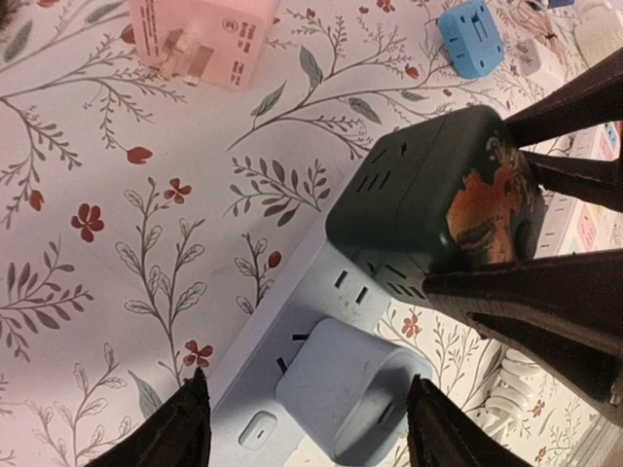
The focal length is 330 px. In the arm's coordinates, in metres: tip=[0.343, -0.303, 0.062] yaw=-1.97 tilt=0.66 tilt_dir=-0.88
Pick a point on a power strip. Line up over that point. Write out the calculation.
Power strip: at (292, 311)
Spot straight below the gripper: (299, 385)
Gap right in the picture: about 0.002 m
Gap up in the picture: about 0.025 m
Picture right, in the arm's axes = (cos(yaw), sin(yaw)) = (cos(-1.97), sin(-1.97)) = (-0.389, -0.921)
Picture up, in the arm's axes = (-sin(yaw), cos(yaw)) = (0.921, -0.389)
Move = gap right * picture right + gap up * picture up = 0.002 * (-0.389, -0.921) + 0.025 * (0.921, -0.389) = (0.022, -0.012) m
Target = tip + move = (0.343, -0.303) + (0.022, -0.012) = (0.365, -0.315) m
Length of the move = sqrt(0.022^2 + (-0.012)^2) = 0.025 m
Already lined up (within 0.02 m)? 0.025 >= 0.02, so no
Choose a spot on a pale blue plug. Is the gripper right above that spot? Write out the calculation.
Pale blue plug: at (351, 395)
Spot straight below the gripper: (299, 385)
Gap right in the picture: about 0.010 m
Gap up in the picture: about 0.002 m
Picture right, in the arm's axes = (cos(yaw), sin(yaw)) = (cos(-1.97), sin(-1.97)) = (-0.389, -0.921)
Picture up, in the arm's axes = (-sin(yaw), cos(yaw)) = (0.921, -0.389)
Move = gap right * picture right + gap up * picture up = 0.010 * (-0.389, -0.921) + 0.002 * (0.921, -0.389) = (-0.002, -0.010) m
Target = tip + move = (0.343, -0.303) + (-0.002, -0.010) = (0.341, -0.313) m
Length of the move = sqrt((-0.002)^2 + (-0.010)^2) = 0.010 m
Lined up (within 0.02 m)? 0.010 < 0.02, so yes
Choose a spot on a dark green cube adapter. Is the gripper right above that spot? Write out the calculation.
Dark green cube adapter: at (428, 199)
Spot straight below the gripper: (299, 385)
Gap right in the picture: about 0.022 m
Gap up in the picture: about 0.057 m
Picture right, in the arm's axes = (cos(yaw), sin(yaw)) = (cos(-1.97), sin(-1.97)) = (-0.389, -0.921)
Picture up, in the arm's axes = (-sin(yaw), cos(yaw)) = (0.921, -0.389)
Move = gap right * picture right + gap up * picture up = 0.022 * (-0.389, -0.921) + 0.057 * (0.921, -0.389) = (0.044, -0.042) m
Target = tip + move = (0.343, -0.303) + (0.044, -0.042) = (0.387, -0.345) m
Length of the move = sqrt(0.044^2 + (-0.042)^2) = 0.061 m
Lined up (within 0.02 m)? 0.061 >= 0.02, so no
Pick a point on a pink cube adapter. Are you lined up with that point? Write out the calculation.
Pink cube adapter: at (200, 34)
Spot straight below the gripper: (299, 385)
Gap right in the picture: about -0.042 m
Gap up in the picture: about 0.134 m
Picture right, in the arm's axes = (cos(yaw), sin(yaw)) = (cos(-1.97), sin(-1.97)) = (-0.389, -0.921)
Picture up, in the arm's axes = (-sin(yaw), cos(yaw)) = (0.921, -0.389)
Move = gap right * picture right + gap up * picture up = -0.042 * (-0.389, -0.921) + 0.134 * (0.921, -0.389) = (0.140, -0.013) m
Target = tip + move = (0.343, -0.303) + (0.140, -0.013) = (0.483, -0.316) m
Length of the move = sqrt(0.140^2 + (-0.013)^2) = 0.141 m
Lined up (within 0.02 m)? 0.141 >= 0.02, so no
